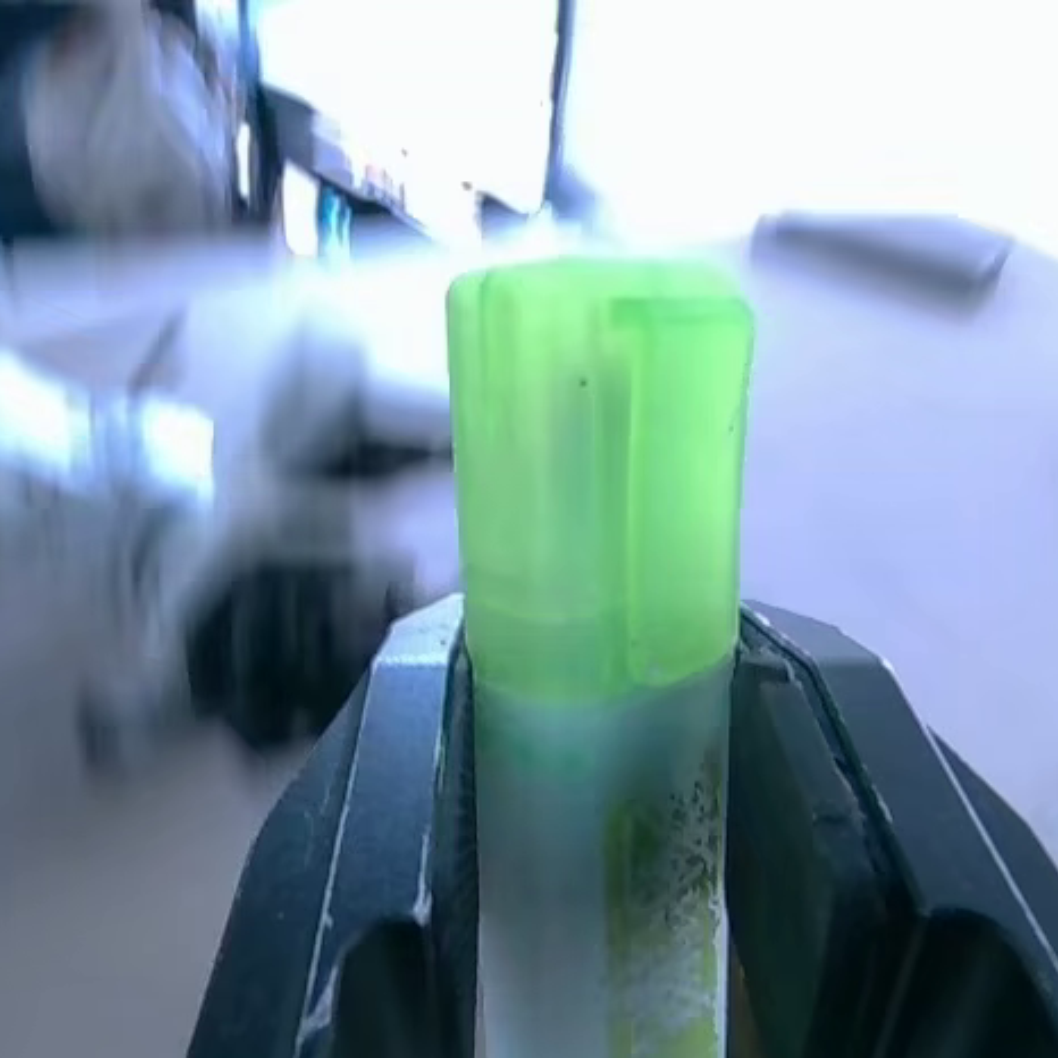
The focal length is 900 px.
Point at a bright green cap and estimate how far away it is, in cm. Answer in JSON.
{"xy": [600, 368], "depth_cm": 6.8}
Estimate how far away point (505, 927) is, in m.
0.09
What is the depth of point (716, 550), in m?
0.07
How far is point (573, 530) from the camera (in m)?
0.07
